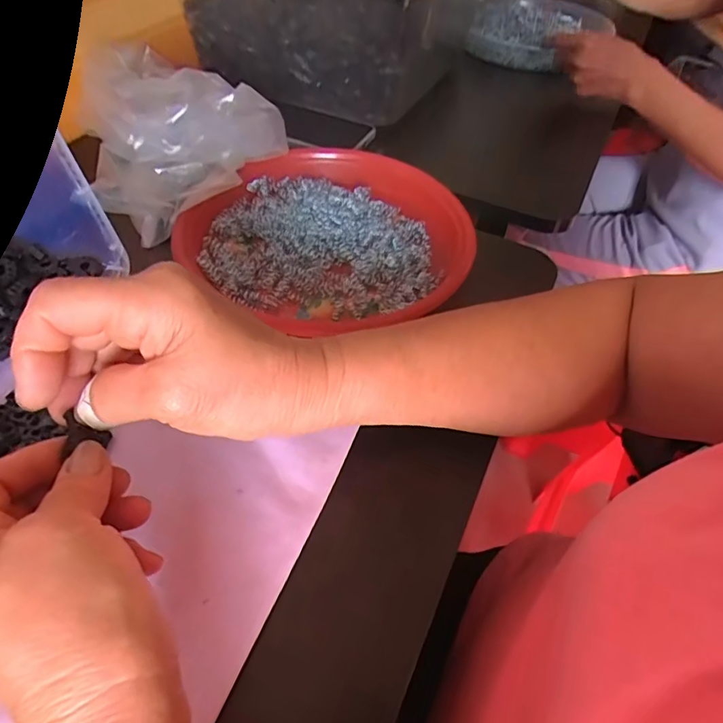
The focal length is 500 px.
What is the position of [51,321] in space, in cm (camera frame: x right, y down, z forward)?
(-11.9, -1.5, 19.3)

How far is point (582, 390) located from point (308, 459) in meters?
0.164

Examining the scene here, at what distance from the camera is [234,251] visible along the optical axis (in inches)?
16.52

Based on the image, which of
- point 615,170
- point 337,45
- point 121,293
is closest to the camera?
point 121,293

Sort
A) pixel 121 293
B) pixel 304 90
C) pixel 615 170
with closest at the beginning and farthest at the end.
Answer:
pixel 121 293
pixel 304 90
pixel 615 170

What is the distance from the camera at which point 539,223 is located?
48.4cm

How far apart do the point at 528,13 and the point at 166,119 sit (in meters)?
0.639

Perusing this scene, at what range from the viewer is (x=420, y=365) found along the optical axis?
0.834ft

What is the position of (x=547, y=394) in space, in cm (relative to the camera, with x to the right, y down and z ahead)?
(10.4, 1.8, 28.1)

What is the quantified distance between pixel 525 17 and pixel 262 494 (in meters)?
0.792

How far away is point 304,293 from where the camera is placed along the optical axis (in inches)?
15.42

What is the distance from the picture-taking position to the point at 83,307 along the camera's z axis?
19.3cm

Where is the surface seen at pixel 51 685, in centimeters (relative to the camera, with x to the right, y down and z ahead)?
(-9.5, 9.9, 15.4)

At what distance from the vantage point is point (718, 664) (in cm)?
15.5

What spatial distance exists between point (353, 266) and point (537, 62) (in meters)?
0.505

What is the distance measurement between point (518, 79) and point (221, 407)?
73.1 centimetres

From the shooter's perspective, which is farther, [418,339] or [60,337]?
[418,339]

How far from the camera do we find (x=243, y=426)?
21.7 centimetres

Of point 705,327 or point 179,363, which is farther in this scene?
point 705,327

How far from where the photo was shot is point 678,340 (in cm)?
26.9

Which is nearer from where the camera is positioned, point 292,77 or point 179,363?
point 179,363

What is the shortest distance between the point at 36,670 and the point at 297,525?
13.7cm

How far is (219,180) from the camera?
0.417m
